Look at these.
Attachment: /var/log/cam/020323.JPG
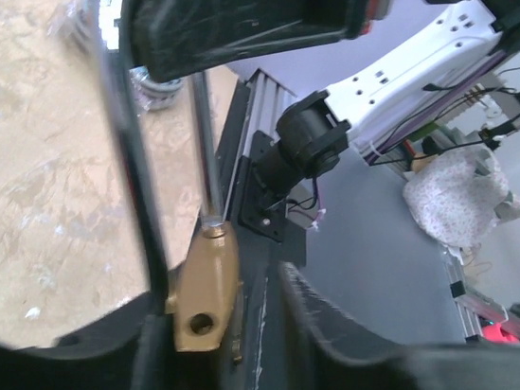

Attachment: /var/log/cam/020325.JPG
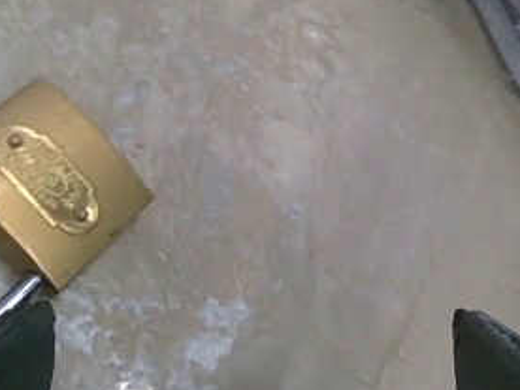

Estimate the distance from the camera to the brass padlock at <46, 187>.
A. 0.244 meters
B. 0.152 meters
B
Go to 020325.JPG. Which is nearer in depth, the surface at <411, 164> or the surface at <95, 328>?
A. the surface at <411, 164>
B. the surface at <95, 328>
B
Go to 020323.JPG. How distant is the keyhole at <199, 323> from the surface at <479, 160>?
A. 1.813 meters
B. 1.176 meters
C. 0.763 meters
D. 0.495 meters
C
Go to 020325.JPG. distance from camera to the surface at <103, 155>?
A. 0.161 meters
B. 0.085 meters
A
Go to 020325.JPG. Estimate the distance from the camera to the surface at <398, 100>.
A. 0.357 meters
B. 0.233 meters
B
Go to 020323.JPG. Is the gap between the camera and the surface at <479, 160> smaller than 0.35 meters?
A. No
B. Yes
A
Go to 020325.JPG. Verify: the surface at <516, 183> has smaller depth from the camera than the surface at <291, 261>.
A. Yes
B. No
B
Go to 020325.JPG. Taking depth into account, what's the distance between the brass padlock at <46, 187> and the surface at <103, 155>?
0.015 meters.
